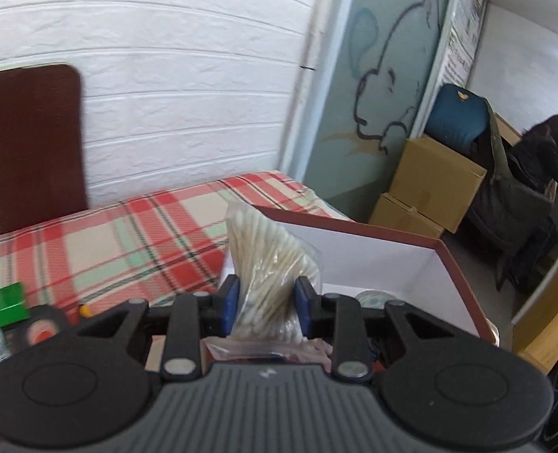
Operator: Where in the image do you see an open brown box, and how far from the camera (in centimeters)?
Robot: (458, 275), 31.5cm
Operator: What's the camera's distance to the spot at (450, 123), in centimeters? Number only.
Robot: 121.5
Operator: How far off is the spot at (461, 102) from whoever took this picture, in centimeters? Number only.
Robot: 114.6
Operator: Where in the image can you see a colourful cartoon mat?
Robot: colourful cartoon mat not found
